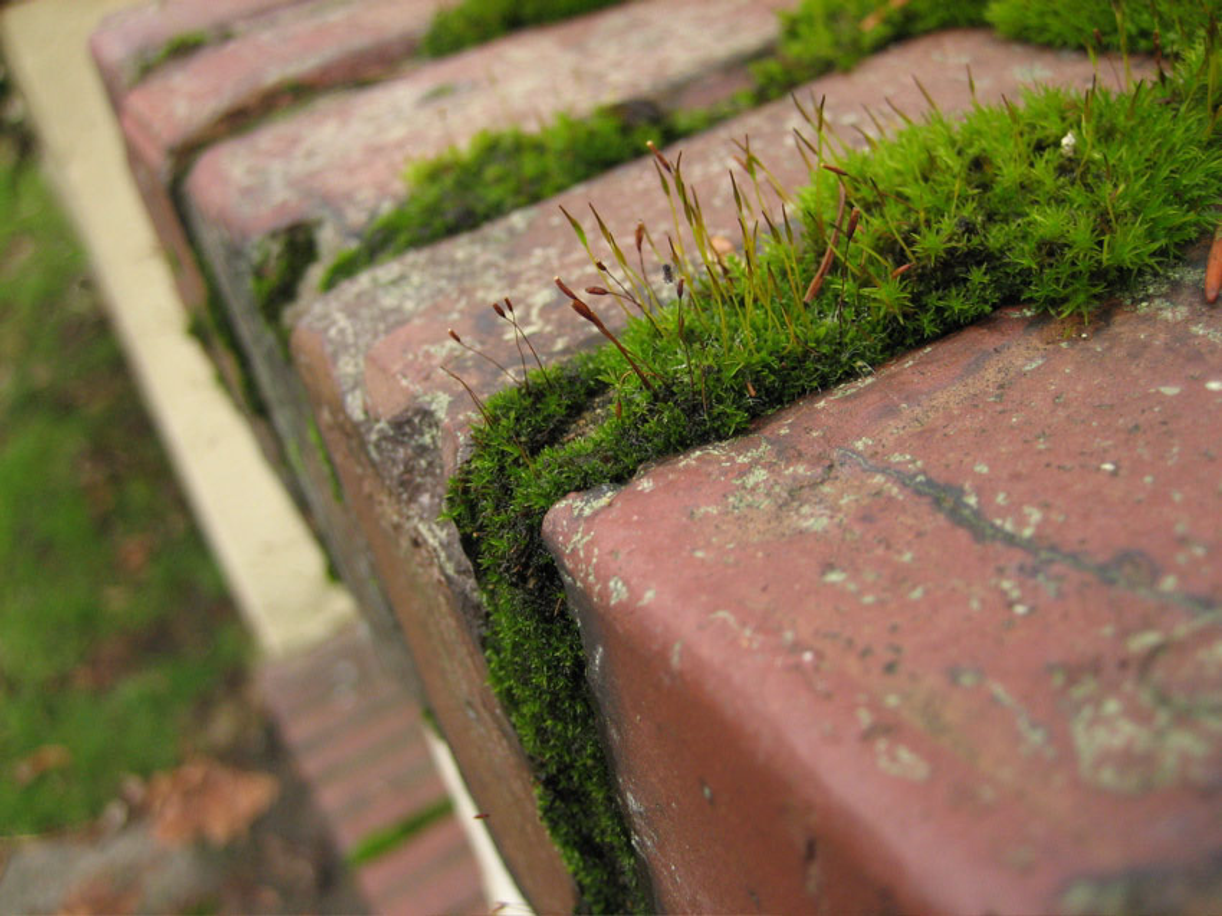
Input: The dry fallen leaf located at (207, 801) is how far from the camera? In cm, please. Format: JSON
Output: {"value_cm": 139.2}
